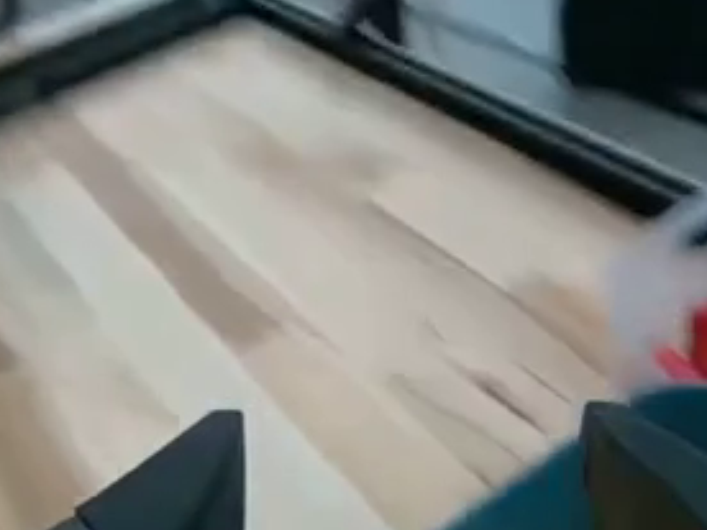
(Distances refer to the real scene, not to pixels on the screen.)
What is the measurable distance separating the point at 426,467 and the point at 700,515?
0.957ft

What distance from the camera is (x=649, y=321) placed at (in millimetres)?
345

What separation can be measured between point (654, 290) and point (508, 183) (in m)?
0.180

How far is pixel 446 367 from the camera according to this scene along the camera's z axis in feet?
1.319

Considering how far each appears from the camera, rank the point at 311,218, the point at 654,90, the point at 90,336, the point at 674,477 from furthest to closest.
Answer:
1. the point at 654,90
2. the point at 311,218
3. the point at 90,336
4. the point at 674,477

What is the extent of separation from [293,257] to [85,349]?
0.128m

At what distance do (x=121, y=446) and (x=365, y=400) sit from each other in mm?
118

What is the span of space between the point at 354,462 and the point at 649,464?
0.951 ft

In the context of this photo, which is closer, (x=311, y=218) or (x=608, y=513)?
(x=608, y=513)

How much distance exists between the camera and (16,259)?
1.710 feet

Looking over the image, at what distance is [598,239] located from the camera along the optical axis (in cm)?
46.0

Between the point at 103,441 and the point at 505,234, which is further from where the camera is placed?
the point at 505,234

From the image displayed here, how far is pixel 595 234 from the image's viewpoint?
46.4cm

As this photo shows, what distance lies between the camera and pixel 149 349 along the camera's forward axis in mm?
440

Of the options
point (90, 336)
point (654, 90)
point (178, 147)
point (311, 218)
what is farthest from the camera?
point (654, 90)

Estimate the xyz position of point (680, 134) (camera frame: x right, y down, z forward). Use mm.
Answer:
(810, -323, 2126)

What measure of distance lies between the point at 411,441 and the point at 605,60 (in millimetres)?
2113

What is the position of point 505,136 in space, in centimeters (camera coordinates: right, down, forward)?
(9.7, -8.1, 54.2)

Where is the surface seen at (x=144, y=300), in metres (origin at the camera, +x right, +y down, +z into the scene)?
(-0.121, 0.021, 0.473)

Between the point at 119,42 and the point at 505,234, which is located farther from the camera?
the point at 119,42

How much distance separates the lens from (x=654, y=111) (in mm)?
2230

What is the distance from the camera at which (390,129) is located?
0.581 meters

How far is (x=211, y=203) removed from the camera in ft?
1.770
